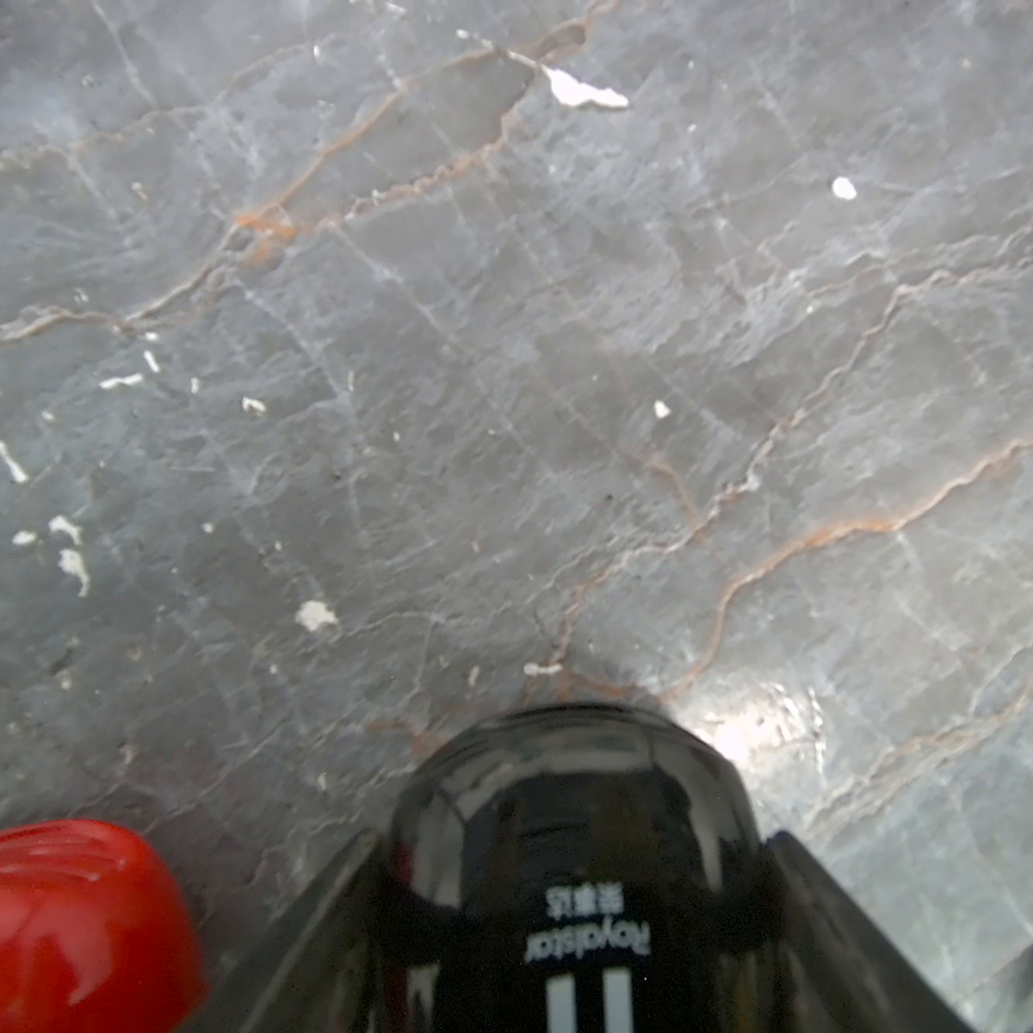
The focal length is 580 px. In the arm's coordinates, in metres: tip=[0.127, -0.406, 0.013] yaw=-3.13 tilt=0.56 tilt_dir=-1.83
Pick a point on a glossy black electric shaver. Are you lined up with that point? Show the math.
Glossy black electric shaver: pixel (574, 858)
Spot straight below the gripper: (576, 849)
Gap right in the image ≈ -0.004 m
Gap up in the image ≈ 0.009 m
Image right, in the arm's axes = (cos(yaw), sin(yaw)) = (cos(-3.13), sin(-3.13)) = (-1.000, -0.012)
Image up, in the arm's axes = (-sin(yaw), cos(yaw)) = (0.012, -1.000)
Move = gap right * image right + gap up * image up = -0.004 * (-1.000, -0.012) + 0.009 * (0.012, -1.000) = (0.004, -0.009) m
Target = tip + move = (0.127, -0.406) + (0.004, -0.009) = (0.131, -0.415) m
Length of the move = sqrt(0.004^2 + (-0.009)^2) = 0.010 m
Lined up (within 0.02 m)? 0.010 < 0.02, so yes
